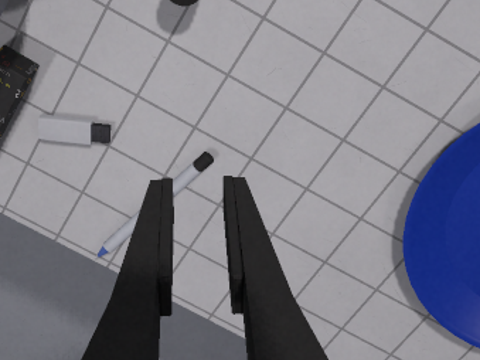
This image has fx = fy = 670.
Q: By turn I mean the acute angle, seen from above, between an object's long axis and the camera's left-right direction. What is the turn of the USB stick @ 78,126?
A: 5°.
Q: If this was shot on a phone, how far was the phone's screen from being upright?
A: 60°.
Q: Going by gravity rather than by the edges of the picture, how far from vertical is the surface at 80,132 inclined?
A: 90°.
